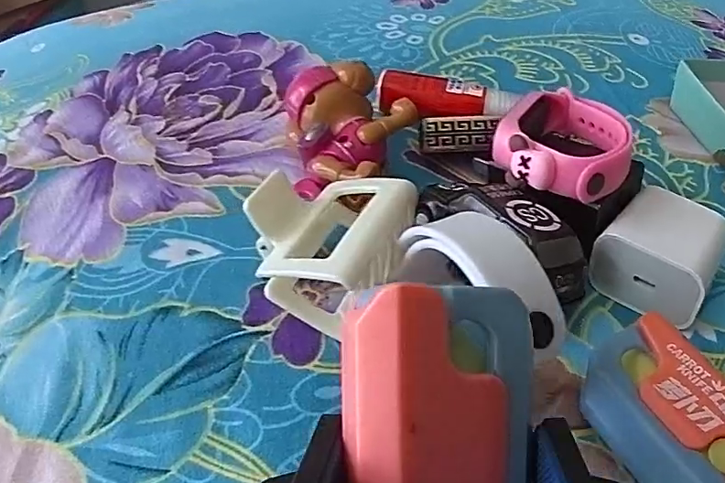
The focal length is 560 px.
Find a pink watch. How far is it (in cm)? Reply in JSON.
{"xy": [576, 160], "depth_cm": 17.6}
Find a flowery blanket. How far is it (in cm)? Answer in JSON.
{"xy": [27, 349], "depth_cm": 16.6}
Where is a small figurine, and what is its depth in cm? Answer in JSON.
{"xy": [337, 139], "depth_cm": 21.9}
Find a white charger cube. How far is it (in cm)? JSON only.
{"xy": [657, 259], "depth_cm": 17.5}
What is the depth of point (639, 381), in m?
0.15
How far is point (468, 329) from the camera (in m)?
0.11
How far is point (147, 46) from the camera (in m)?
0.33
